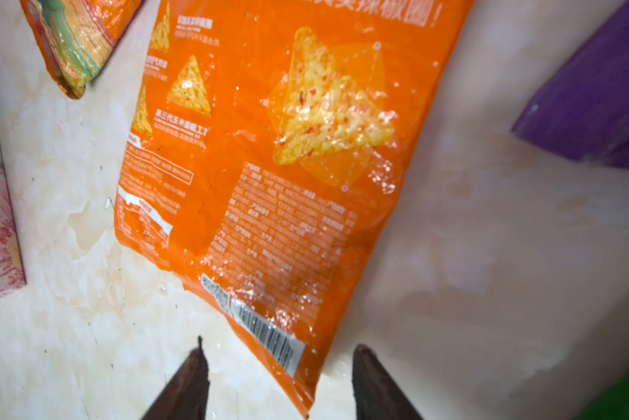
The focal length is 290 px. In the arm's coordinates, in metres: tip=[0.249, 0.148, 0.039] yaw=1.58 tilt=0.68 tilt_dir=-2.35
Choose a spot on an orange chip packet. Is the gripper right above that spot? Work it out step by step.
Orange chip packet: pixel (279, 130)
Spot straight below the gripper: (285, 351)
Gap right in the image ≈ -0.002 m
Gap up in the image ≈ 0.072 m
Image right, in the arm's axes = (cos(yaw), sin(yaw)) = (cos(1.58), sin(1.58)) = (-0.009, 1.000)
Image up, in the arm's axes = (-sin(yaw), cos(yaw)) = (-1.000, -0.009)
Move = gap right · image right + gap up · image up = -0.002 · (-0.009, 1.000) + 0.072 · (-1.000, -0.009) = (-0.072, -0.003) m
Goal = tip + move = (0.249, 0.148) + (-0.072, -0.003) = (0.177, 0.145) m
Distance to move = √((-0.072)² + (-0.003)²) = 0.072 m
Lined up (within 0.02 m)? 0.072 ≥ 0.02, so no
